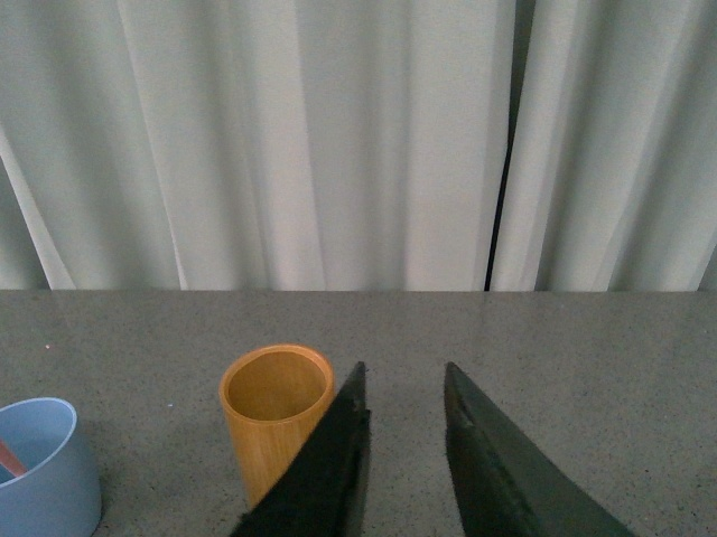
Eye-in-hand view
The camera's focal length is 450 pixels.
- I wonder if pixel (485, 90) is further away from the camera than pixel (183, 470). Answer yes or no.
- yes
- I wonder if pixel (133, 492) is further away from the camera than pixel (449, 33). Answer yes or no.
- no
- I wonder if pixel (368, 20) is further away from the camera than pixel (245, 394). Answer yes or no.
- yes
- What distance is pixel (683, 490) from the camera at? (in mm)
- 366 millimeters
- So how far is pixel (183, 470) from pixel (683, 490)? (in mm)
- 423 millimeters
